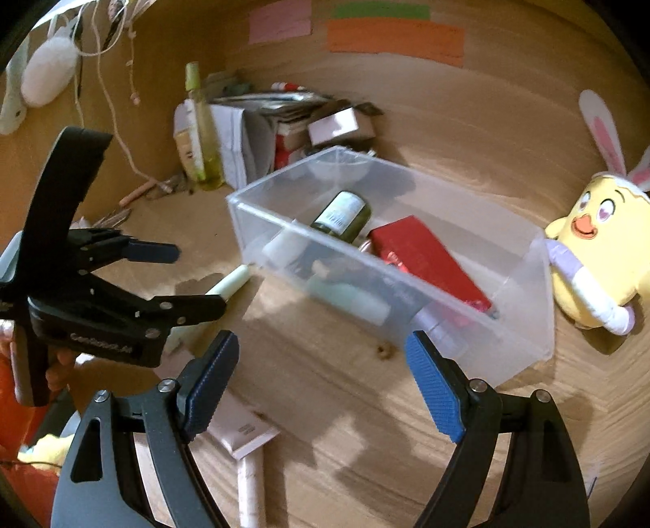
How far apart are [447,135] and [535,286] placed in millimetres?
237

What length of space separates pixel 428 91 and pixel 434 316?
0.304 m

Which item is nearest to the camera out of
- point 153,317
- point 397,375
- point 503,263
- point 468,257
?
point 153,317

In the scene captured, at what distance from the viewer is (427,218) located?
0.851 ft

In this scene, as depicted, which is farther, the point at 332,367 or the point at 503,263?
the point at 503,263

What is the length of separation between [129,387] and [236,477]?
0.377ft

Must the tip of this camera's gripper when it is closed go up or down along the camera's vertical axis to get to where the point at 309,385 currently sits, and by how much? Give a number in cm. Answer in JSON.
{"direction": "down", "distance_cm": 4.3}

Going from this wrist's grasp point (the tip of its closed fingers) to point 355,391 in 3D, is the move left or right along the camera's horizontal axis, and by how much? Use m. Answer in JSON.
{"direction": "right", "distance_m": 0.023}

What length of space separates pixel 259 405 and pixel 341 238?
0.148m

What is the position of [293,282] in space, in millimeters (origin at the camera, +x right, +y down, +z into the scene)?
(-24, 11, 218)

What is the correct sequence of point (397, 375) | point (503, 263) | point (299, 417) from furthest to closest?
point (503, 263) > point (397, 375) > point (299, 417)

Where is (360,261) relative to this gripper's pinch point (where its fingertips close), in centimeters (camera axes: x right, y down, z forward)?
(2.2, -4.1, 1.5)

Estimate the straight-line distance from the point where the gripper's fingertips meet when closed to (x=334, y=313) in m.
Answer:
0.076

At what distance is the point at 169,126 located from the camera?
36.3cm

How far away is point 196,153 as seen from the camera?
0.327m

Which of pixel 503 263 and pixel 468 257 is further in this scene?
pixel 468 257

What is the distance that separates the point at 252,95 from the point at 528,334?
17.30 inches

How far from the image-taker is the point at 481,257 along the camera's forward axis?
0.240 meters

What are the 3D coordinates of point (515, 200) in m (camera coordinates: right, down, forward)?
(0.276, -0.097, 0.265)

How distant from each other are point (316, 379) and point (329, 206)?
5.90 inches

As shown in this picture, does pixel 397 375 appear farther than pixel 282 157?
No

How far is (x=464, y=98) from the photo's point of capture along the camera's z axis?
229 millimetres

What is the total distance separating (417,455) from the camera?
0.120m

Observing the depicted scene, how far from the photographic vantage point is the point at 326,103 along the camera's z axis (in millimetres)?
299

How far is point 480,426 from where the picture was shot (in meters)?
0.051

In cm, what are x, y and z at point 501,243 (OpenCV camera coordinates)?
(19.3, -2.8, 21.5)

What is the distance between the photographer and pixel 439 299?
12.2 centimetres
